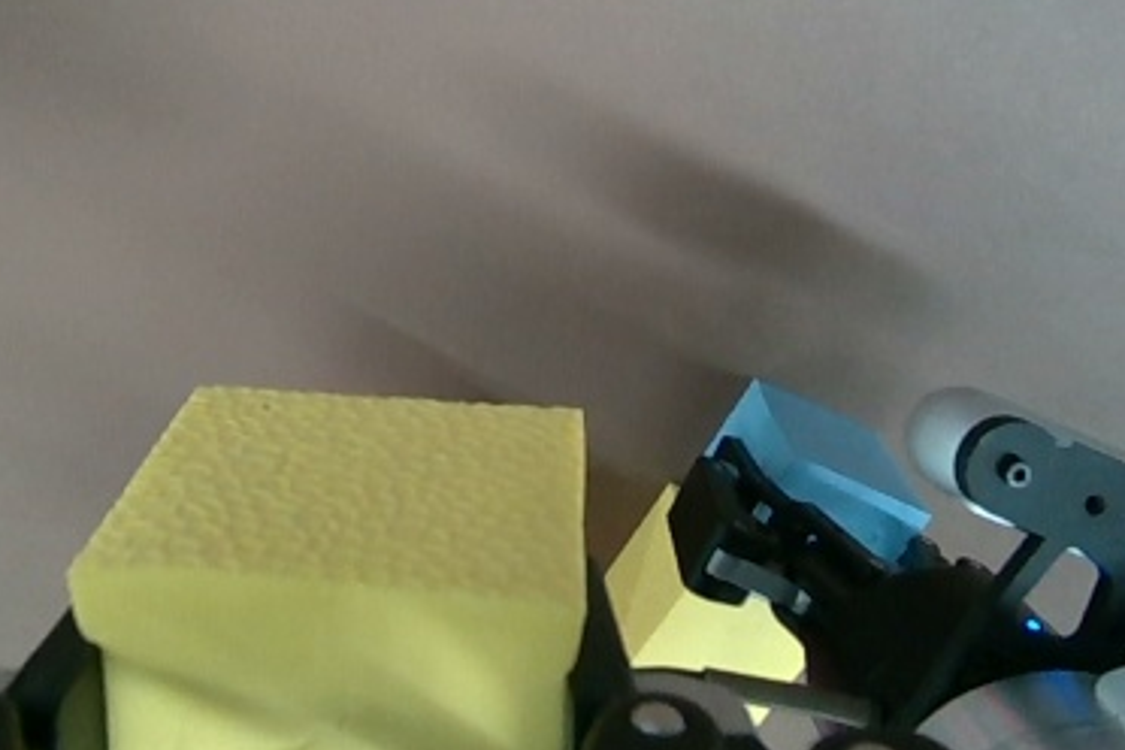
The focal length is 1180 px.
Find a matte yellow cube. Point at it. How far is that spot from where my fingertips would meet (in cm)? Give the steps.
Where the fingertips would meet: at (347, 655), depth ≈ 16.4 cm
Matte yellow cube: at (337, 609), depth ≈ 12.6 cm
Ahead = object depth - fingertip depth = 12.6 - 16.4 = -3.8 cm
Right of the fingertips ≈ 0.1 cm
Down from the fingertips ≈ -1.9 cm
Total distance = sqrt(ahead^2 + right^2 + down^2) = sqrt((-3.8)^2 + 0.1^2 + (-1.9)^2) = 4.2 cm
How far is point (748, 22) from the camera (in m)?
0.419
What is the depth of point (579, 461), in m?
0.153
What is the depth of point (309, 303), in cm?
46.9
